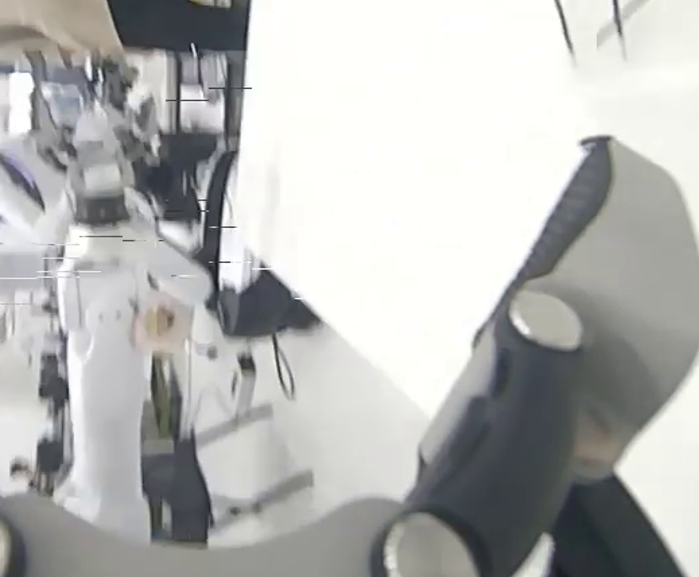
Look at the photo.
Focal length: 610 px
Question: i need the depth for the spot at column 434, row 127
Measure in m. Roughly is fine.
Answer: 0.43 m

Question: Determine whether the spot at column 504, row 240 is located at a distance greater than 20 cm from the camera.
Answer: yes

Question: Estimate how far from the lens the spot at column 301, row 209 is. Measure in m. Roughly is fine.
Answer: 0.68 m

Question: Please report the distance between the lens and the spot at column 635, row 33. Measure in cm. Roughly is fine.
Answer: 27 cm

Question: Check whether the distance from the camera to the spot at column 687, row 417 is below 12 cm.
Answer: no

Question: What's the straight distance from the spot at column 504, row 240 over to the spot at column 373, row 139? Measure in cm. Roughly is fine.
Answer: 18 cm

